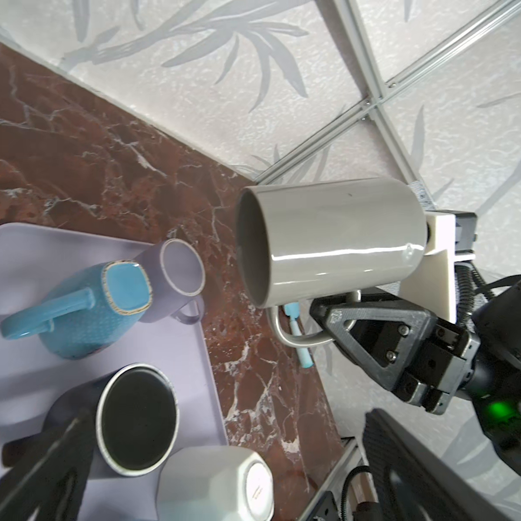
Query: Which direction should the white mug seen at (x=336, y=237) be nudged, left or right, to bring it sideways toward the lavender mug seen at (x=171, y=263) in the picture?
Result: Left.
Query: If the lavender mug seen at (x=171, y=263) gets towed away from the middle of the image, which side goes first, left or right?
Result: Left.
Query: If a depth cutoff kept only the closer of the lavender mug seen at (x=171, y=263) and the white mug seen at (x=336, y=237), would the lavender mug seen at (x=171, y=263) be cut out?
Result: Yes.
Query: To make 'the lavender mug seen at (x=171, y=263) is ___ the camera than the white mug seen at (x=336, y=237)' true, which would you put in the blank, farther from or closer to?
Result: Farther from.
